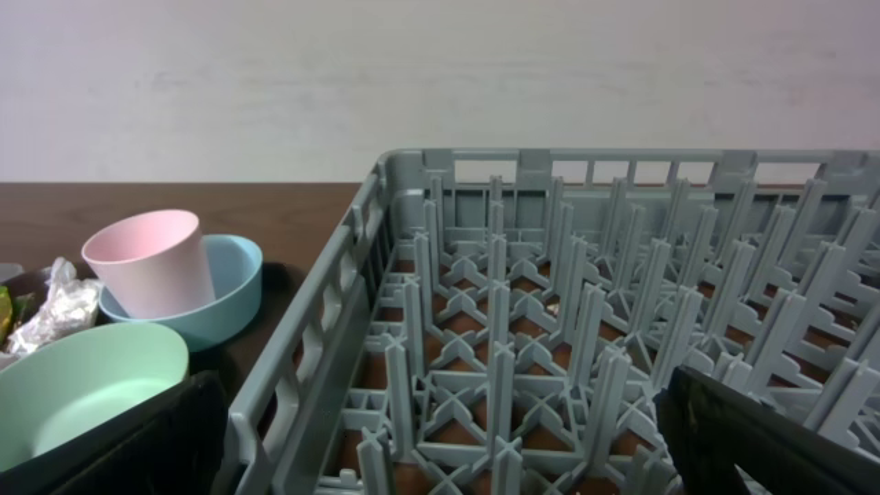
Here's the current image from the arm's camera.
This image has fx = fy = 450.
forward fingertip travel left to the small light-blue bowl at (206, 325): 0.205 m.
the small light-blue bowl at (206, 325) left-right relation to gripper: Left.
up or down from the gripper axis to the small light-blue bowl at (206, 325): Down.
